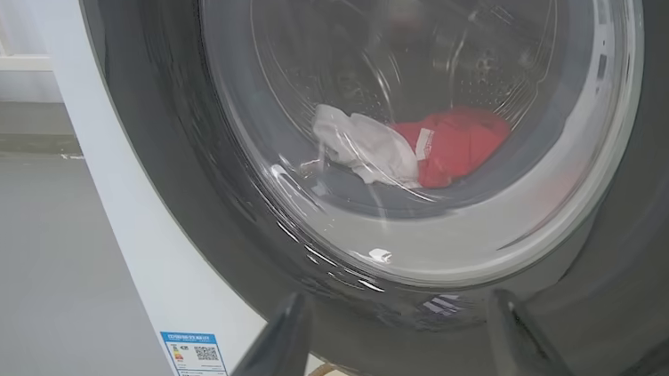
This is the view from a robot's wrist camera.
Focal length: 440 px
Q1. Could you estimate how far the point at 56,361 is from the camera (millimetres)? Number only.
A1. 616

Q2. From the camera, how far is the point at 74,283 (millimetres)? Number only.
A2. 751

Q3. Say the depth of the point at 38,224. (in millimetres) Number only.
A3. 889

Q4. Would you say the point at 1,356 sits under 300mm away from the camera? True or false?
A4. false

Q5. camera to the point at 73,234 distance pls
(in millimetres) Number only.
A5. 867

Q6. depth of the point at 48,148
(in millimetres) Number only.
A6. 1100

